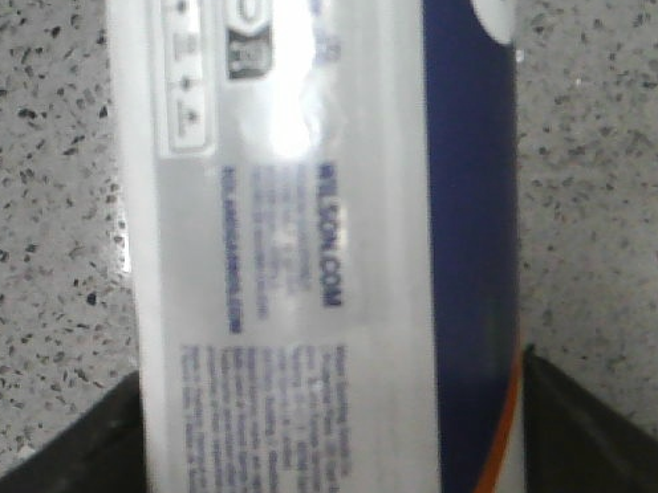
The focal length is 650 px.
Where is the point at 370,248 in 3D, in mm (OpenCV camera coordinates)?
(5, 0, 79)

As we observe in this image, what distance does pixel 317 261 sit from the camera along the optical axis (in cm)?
7.8

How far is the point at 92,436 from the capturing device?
8.2 cm

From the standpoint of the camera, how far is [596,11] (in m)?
0.161

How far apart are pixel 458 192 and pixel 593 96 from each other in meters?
0.099

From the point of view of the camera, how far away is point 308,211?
77 mm

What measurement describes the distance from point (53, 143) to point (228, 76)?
0.096 m

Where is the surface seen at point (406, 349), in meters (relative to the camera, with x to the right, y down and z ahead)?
(0.010, 0.013, 0.082)

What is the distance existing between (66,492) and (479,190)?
0.060m

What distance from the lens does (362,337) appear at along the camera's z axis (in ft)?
0.261

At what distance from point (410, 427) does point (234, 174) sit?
38 millimetres

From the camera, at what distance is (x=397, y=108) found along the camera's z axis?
74 mm

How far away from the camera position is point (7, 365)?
0.524 ft

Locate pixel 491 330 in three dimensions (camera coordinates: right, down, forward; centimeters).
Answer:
(2.2, 1.1, 8.9)

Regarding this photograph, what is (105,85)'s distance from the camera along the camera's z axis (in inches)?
6.08

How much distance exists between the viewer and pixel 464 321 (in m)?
0.086
